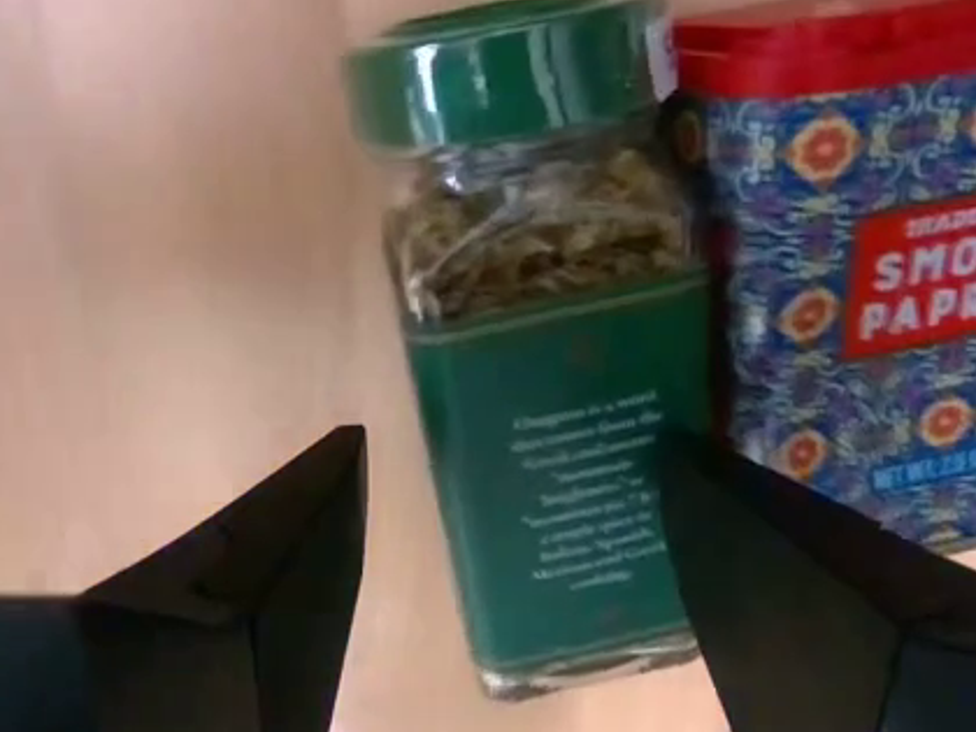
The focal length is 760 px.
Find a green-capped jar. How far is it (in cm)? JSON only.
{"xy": [549, 280], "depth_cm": 10.0}
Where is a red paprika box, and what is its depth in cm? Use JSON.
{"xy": [916, 126], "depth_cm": 9.6}
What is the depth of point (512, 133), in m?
0.093
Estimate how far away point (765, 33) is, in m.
0.094
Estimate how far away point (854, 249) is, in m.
0.103
